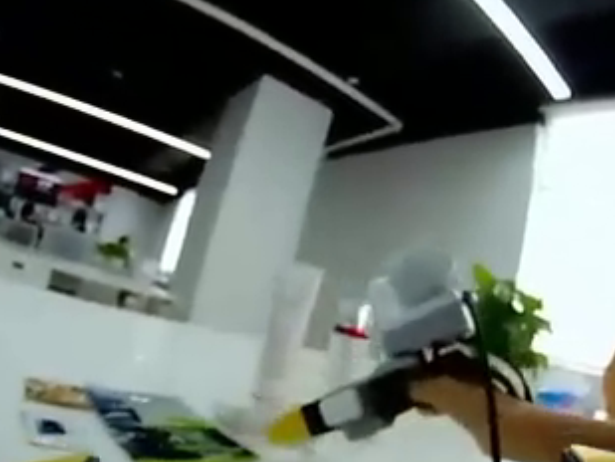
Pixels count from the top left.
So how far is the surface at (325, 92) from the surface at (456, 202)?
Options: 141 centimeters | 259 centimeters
141 centimeters
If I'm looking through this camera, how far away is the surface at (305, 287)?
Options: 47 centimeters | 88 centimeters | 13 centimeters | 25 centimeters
47 centimeters
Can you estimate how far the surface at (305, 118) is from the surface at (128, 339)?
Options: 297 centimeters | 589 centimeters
297 centimeters
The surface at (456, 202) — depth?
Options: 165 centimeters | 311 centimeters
311 centimeters
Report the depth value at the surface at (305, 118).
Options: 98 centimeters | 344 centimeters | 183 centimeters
344 centimeters
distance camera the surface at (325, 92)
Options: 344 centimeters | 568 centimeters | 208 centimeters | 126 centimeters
344 centimeters
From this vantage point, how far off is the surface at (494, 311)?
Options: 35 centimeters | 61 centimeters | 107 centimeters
107 centimeters
